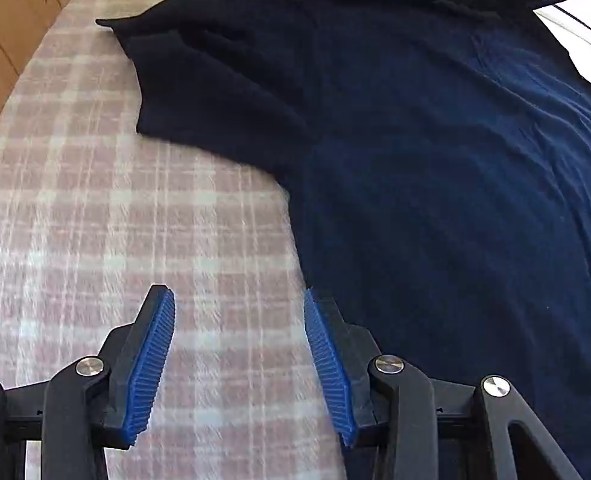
[INFO] estimated depth of the spot at pixel (361,88): 26.0 cm.
[INFO] the spot at pixel (210,236) depth (from camera): 20.2 cm.
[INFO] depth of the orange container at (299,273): Orange container not visible.
[INFO] the pink-and-white checked woven blanket at (53,222) depth: 17.9 cm.
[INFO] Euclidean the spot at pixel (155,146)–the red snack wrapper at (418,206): Can't see any red snack wrapper.
